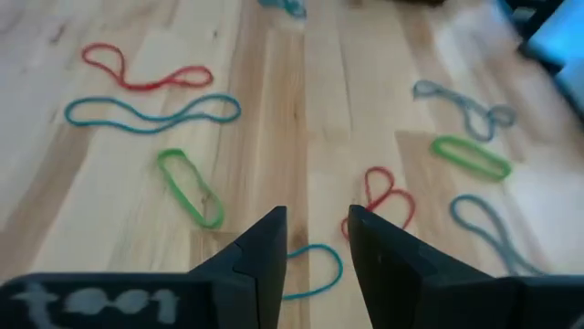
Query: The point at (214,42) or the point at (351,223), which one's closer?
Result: The point at (351,223)
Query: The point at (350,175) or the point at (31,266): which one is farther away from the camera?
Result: The point at (350,175)
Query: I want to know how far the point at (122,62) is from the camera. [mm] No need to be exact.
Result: 290 mm
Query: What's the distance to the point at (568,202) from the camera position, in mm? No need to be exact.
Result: 270 mm
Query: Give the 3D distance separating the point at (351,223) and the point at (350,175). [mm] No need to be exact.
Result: 155 mm
